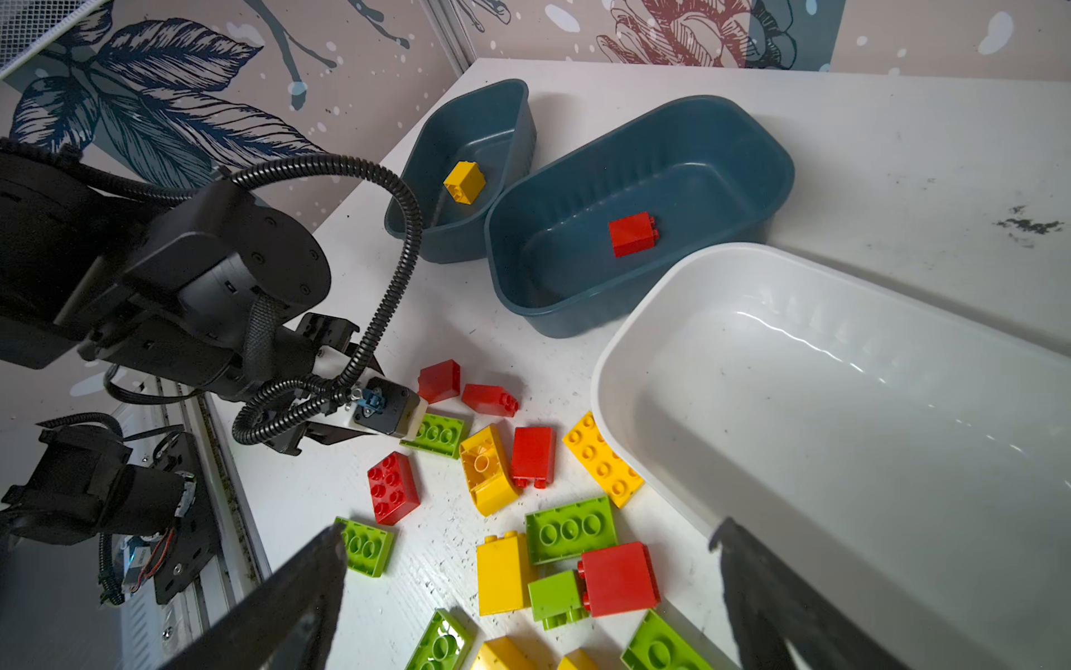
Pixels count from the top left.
<question>Which side of the yellow lego near 619,480 would I tap, left or right as seen in the image, to move it closer to the red plastic brick near 396,498?</question>
<answer>right</answer>
<question>A point one quarter of the way from the yellow lego near 619,480 toward the red plastic brick near 396,498 lies on which side of the yellow lego near 619,480, left or right?</question>
<answer>left</answer>
